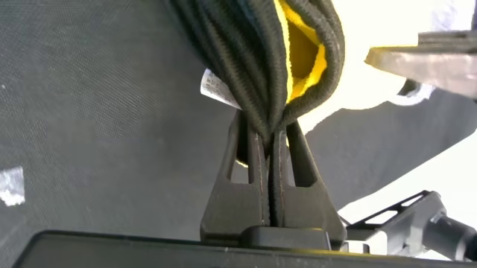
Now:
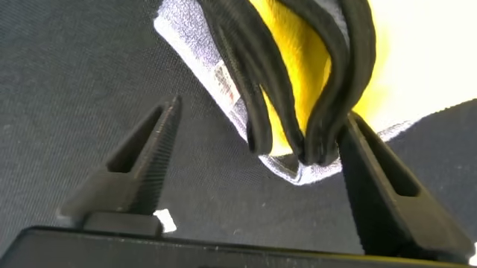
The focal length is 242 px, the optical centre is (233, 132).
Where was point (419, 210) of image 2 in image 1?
on the gripper
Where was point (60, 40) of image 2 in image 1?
out of view
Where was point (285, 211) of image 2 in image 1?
[345, 133]
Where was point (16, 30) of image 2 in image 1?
out of view
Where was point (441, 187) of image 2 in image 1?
[402, 140]
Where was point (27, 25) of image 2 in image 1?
out of view
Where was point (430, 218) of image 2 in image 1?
on the gripper
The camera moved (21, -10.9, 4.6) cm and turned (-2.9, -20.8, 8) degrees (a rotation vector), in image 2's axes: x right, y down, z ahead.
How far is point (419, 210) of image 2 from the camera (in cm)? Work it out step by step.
Same point in image 1: it moves with the camera, so can't triangulate
Depth ≈ 7.2 cm
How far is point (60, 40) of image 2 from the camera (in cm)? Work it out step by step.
Same point in image 1: out of view, so can't triangulate
Depth ≈ 13.3 cm
